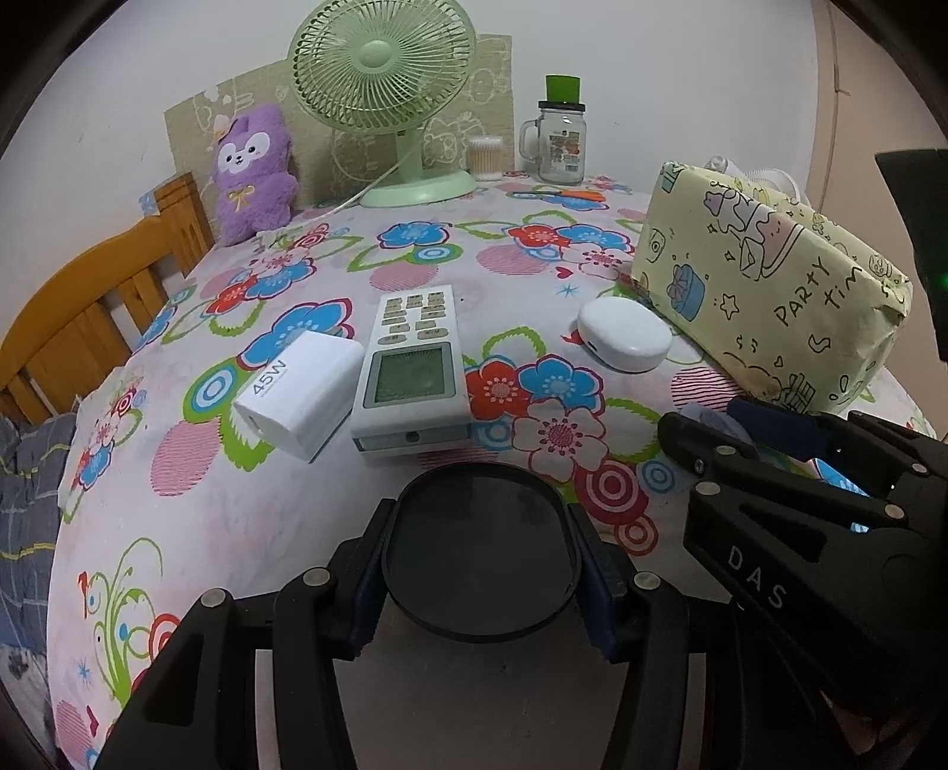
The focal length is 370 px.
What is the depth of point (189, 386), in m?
0.192
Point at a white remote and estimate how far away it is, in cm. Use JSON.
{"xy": [409, 404], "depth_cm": 13.0}
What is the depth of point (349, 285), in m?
0.258
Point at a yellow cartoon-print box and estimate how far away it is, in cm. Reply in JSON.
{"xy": [771, 316], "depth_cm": 12.8}
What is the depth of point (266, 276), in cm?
29.8
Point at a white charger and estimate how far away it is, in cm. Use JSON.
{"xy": [301, 397], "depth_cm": 14.0}
